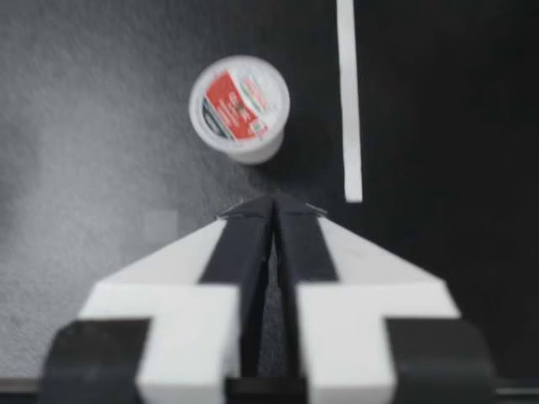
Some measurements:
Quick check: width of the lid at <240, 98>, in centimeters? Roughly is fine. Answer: 5 centimeters wide.
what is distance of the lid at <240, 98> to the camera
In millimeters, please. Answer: The camera is 266 millimeters from the lid at <240, 98>.
